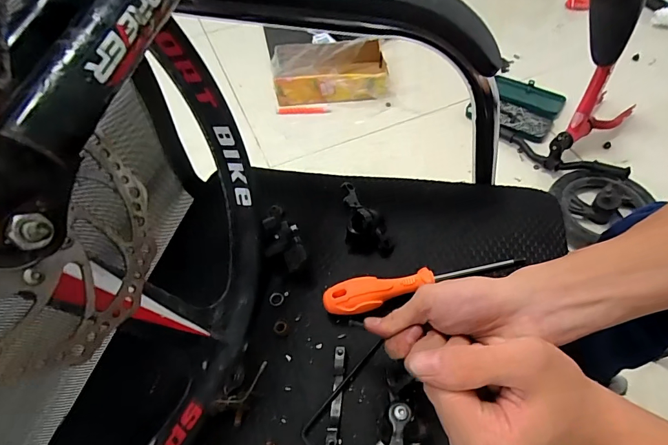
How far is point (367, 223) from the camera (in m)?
0.405
